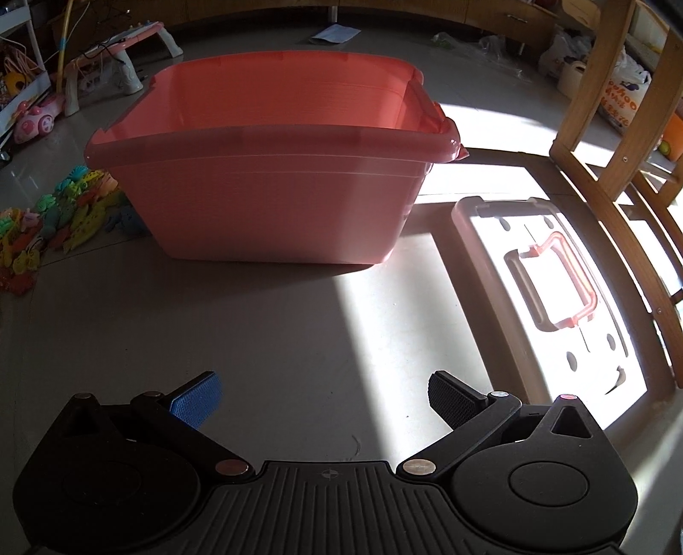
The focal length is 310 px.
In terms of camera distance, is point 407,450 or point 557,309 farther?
point 557,309

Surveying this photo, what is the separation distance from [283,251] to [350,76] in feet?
0.67

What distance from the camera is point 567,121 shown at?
0.39 metres

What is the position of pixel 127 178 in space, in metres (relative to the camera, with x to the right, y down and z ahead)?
(-0.152, -0.093, 0.199)

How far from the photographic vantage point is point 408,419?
0.24m

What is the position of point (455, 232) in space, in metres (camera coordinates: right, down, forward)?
(0.154, -0.078, 0.347)

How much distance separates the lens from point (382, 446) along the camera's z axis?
231mm

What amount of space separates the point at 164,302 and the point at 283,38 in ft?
3.23

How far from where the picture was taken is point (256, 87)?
0.29 meters

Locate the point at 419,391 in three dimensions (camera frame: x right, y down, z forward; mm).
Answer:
(81, 79, 254)

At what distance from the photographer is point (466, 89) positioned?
0.61 metres

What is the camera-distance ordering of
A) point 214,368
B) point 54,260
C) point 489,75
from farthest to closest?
point 489,75 > point 54,260 > point 214,368

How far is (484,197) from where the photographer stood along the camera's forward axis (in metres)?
0.39

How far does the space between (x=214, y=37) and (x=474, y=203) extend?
113.2 cm

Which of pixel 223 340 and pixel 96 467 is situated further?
pixel 223 340

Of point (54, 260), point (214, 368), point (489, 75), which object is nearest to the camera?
point (214, 368)

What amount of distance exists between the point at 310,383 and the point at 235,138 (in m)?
0.19

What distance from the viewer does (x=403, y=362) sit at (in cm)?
26.7

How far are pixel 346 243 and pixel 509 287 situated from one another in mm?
173

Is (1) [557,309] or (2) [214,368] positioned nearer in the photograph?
(2) [214,368]

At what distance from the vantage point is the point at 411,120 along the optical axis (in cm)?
23.4

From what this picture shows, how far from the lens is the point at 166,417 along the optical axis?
0.247 ft

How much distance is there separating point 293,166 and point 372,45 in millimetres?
917
